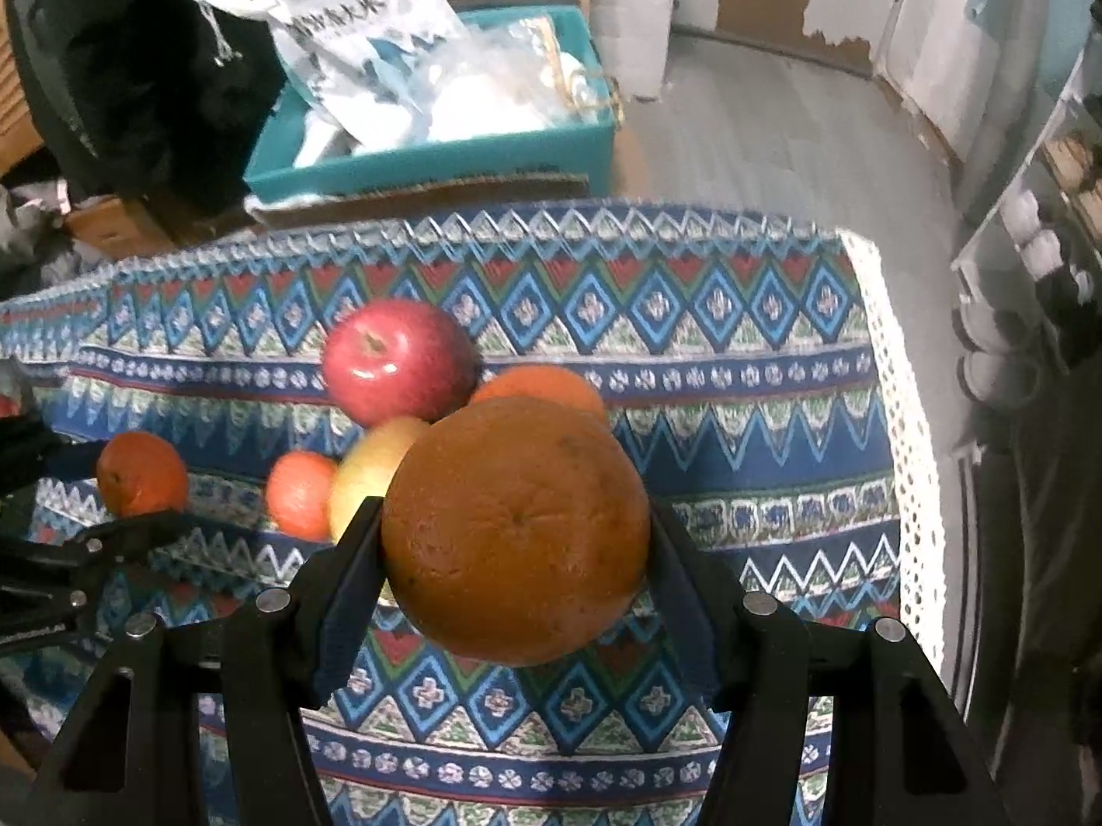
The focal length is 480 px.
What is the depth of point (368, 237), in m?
0.282
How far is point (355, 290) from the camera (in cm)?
27.2
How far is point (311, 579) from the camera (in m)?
0.079
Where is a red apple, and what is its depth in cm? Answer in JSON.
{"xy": [400, 357], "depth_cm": 20.8}
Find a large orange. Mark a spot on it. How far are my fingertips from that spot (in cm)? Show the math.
Where the fingertips would meet: pixel (519, 520), depth ≈ 12.9 cm
Large orange: pixel (559, 385), depth ≈ 20.0 cm
Ahead = object depth - fingertip depth = 20.0 - 12.9 = 7.1 cm
Right of the fingertips ≈ 1.7 cm
Down from the fingertips ≈ -3.8 cm
Straight-line distance = √(ahead² + right² + down²) = √(7.1² + 1.7² + (-3.8)²) = 8.2 cm
